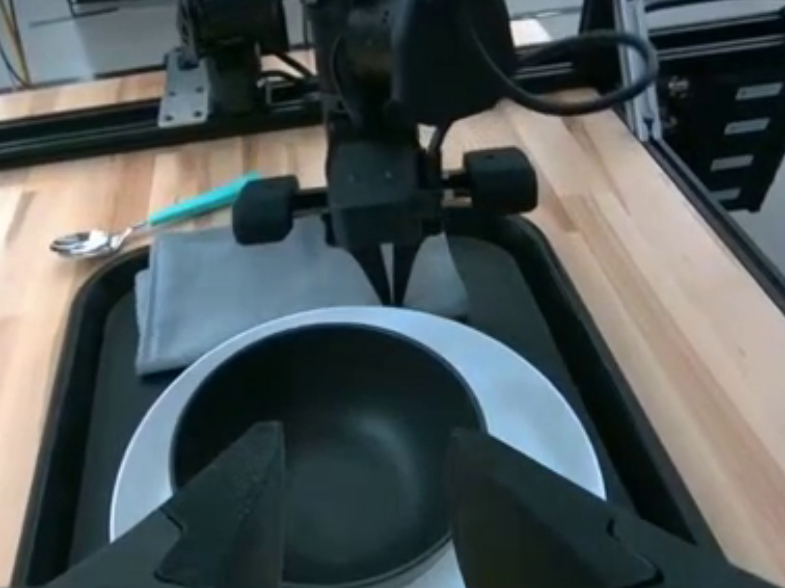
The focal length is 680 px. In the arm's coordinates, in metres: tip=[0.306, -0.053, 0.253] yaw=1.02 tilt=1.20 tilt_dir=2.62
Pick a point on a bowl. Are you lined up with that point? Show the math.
Bowl: pixel (341, 453)
Going straight down, the gripper lands: below the picture
Error right in the picture: about -0.009 m
Error up in the picture: about 0.180 m
Picture right, in the arm's axes = (cos(yaw), sin(yaw)) = (cos(1.02), sin(1.02)) = (0.523, 0.852)
Picture up, in the arm's axes = (-sin(yaw), cos(yaw)) = (-0.852, 0.523)
Move = error right * picture right + error up * picture up = -0.009 * (0.523, 0.852) + 0.180 * (-0.852, 0.523) = (-0.158, 0.086) m
Target = tip + move = (0.306, -0.053) + (-0.158, 0.086) = (0.148, 0.033) m
Length of the move = sqrt((-0.158)^2 + 0.086^2) = 0.180 m
Lined up (within 0.02 m)? 0.180 >= 0.02, so no
